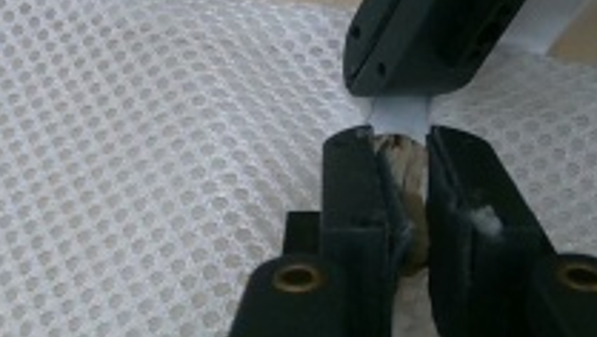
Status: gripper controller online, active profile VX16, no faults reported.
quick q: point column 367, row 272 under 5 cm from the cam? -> nope
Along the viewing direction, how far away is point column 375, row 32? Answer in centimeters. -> From the lens, point column 375, row 32 is about 11.8 cm away.
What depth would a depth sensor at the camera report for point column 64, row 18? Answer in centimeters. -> Relative to the camera, point column 64, row 18 sits at a depth of 14.9 cm.
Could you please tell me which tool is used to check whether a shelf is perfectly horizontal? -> A spirit level
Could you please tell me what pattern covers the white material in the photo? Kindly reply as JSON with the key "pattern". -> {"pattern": "mesh of small holes"}
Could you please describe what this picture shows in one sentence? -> Black gripper jaws are closed around a brownish object above a white mesh surface, with another dark tool-like part facing them.
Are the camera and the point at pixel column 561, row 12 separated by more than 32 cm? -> nope
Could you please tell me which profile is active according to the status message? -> The active profile is VX16.
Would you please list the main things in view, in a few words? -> Black gripper jaws, white mesh material, brownish object, another dark tool-like part
